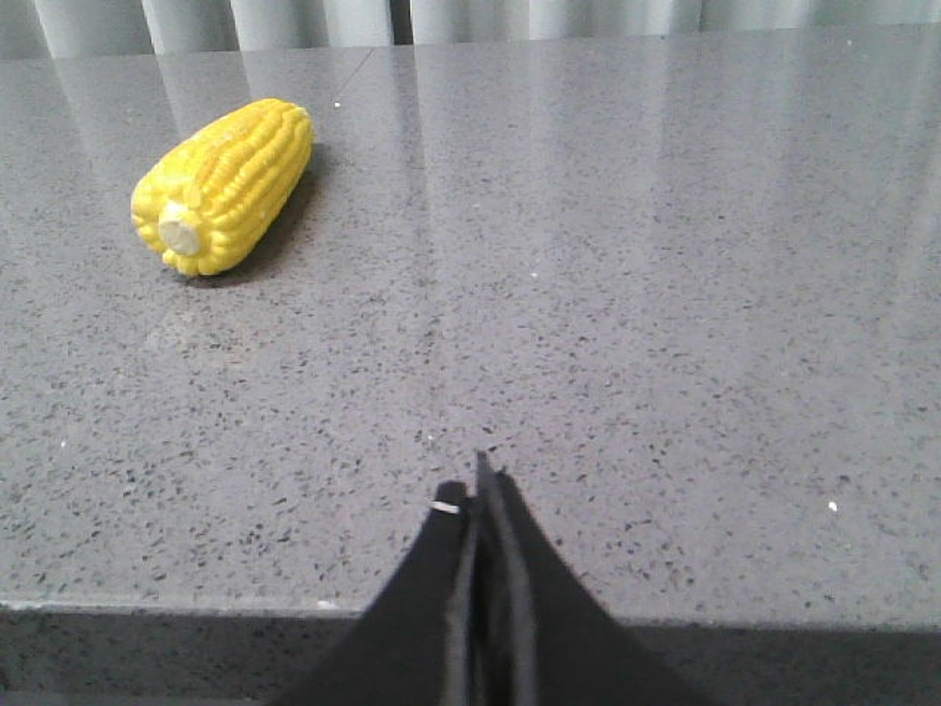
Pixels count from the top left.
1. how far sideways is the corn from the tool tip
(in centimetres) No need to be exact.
11 centimeters to the left
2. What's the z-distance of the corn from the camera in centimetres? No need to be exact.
29 centimeters
